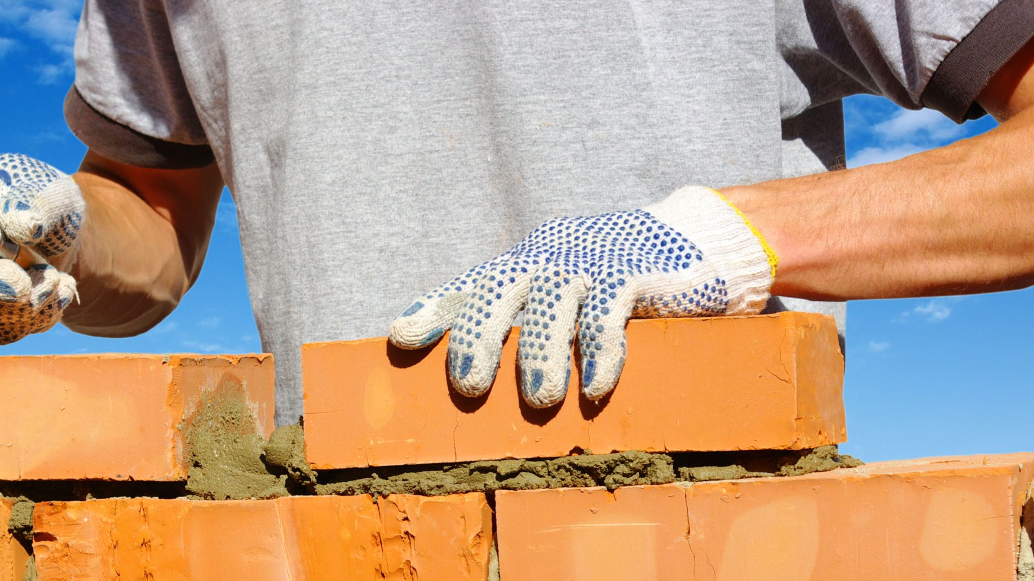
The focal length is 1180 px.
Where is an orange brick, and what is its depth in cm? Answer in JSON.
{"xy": [640, 412], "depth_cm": 54.1}
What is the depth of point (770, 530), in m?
0.534
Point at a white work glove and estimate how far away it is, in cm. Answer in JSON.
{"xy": [593, 293], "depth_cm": 53.0}
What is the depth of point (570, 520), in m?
0.549
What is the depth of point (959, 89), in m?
0.586
